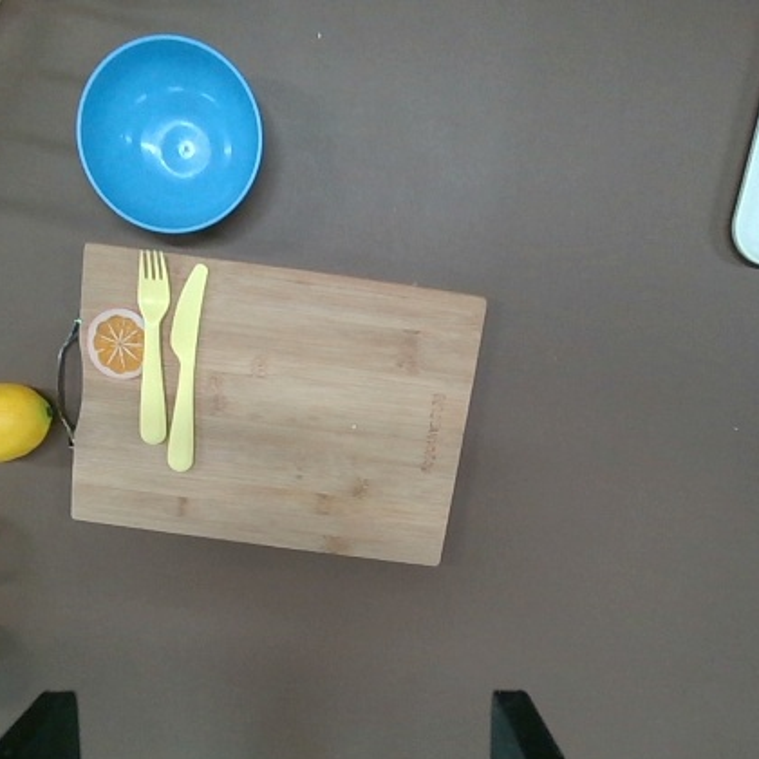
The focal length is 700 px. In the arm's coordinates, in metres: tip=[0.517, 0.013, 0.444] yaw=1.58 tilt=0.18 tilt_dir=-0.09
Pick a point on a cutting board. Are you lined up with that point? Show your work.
Cutting board: at (335, 380)
Spot straight below the gripper: (326, 377)
Offset right in the image ≈ 0.007 m
Offset up in the image ≈ -0.003 m
Image right, in the arm's axes = (cos(yaw), sin(yaw)) = (cos(1.58), sin(1.58)) = (-0.009, 1.000)
Image up, in the arm's axes = (-sin(yaw), cos(yaw)) = (-1.000, -0.009)
Move = offset right · image right + offset up · image up = 0.007 · (-0.009, 1.000) + (-0.003) · (-1.000, -0.009) = (0.003, 0.007) m
New position = tip + move = (0.517, 0.013) + (0.003, 0.007) = (0.520, 0.020) m
Distance to move = √(0.003² + 0.007²) = 0.008 m
Lined up (within 0.02 m)? 0.008 < 0.02, so yes
